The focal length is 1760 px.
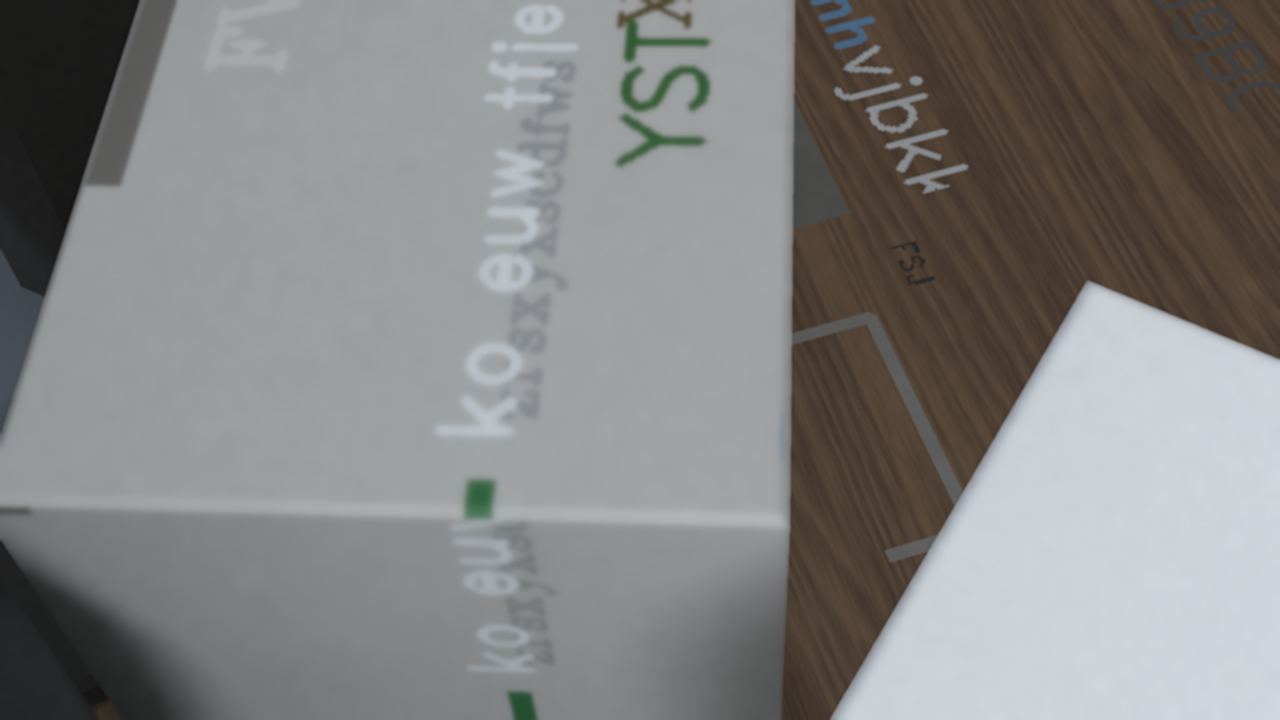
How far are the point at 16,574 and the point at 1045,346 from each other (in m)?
0.22

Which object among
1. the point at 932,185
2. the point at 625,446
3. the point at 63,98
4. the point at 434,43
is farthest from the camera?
the point at 932,185

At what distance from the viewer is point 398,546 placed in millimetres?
145

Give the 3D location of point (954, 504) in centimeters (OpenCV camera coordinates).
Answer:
(6.5, 3.0, 36.4)

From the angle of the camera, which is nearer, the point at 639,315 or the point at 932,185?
the point at 639,315

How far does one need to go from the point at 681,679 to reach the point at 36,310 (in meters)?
0.27

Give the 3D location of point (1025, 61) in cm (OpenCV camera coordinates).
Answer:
(9.6, -7.4, 43.7)

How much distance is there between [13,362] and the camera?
384mm

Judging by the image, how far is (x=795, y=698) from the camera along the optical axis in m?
0.34

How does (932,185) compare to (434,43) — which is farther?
(932,185)

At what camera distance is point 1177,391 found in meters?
0.13

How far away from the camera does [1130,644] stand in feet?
0.38

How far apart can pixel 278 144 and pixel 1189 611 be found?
0.303ft

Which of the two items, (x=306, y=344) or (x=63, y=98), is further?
(x=63, y=98)

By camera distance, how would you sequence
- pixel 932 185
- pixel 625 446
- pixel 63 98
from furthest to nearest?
pixel 932 185 > pixel 63 98 > pixel 625 446

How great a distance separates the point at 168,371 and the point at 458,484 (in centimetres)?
2.8

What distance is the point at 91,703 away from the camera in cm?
34.4

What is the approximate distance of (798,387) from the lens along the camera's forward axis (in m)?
0.38

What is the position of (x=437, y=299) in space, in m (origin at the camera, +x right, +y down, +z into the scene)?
(-0.018, -0.005, 0.153)

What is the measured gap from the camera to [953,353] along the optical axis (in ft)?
1.27

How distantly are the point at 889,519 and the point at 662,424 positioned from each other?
0.23m

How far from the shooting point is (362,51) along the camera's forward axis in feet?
0.56
